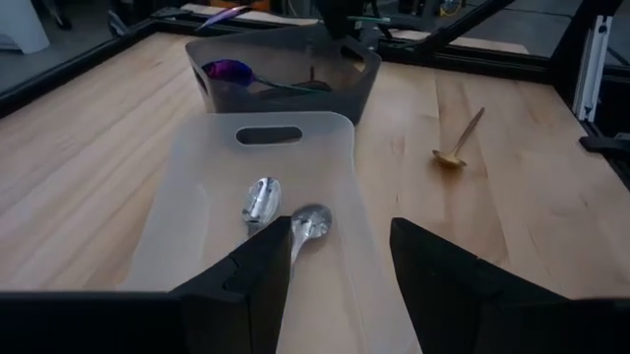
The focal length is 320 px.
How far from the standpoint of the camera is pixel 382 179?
1.081 feet

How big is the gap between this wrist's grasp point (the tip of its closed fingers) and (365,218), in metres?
0.184

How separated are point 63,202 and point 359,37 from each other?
1.428 feet

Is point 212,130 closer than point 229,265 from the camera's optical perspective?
No

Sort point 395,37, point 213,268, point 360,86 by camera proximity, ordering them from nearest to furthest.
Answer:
1. point 213,268
2. point 360,86
3. point 395,37

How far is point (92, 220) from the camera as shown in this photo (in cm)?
27.2

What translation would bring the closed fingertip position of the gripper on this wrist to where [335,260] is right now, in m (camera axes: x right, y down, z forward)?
(0.004, 0.045, 0.145)

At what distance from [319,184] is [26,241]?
0.249 metres

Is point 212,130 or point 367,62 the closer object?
point 212,130

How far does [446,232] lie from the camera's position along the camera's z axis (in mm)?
283

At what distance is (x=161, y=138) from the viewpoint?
361 mm

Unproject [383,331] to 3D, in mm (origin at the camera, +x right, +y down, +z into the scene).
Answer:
(45, 104, 216)

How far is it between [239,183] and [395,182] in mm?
157

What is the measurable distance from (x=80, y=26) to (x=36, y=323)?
3.868 m

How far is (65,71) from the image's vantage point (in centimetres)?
44.1

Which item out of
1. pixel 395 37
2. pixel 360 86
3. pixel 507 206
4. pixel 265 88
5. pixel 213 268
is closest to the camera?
pixel 213 268

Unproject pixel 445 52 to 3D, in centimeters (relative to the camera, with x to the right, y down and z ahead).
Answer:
(22.5, -22.4, 55.6)

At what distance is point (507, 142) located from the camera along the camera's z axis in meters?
0.397

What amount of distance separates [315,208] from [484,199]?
0.568ft

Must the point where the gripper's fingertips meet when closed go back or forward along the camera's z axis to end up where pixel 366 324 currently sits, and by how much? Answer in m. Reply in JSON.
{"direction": "forward", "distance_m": 0.110}

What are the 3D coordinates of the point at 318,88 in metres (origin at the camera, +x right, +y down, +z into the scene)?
(0.002, -0.129, 0.448)

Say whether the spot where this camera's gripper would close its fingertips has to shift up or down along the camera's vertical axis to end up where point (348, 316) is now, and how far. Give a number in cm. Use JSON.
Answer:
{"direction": "down", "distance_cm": 7.6}

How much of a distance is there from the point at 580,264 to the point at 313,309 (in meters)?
0.231

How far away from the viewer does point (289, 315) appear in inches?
8.69

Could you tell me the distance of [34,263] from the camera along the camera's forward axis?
0.240 meters

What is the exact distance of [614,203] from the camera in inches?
12.87

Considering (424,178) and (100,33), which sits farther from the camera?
(100,33)
